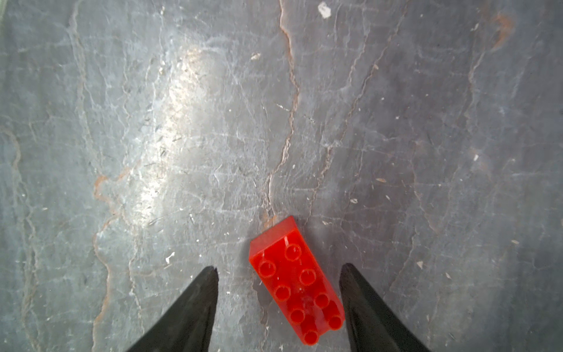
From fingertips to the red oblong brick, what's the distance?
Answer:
approximately 1.1 cm
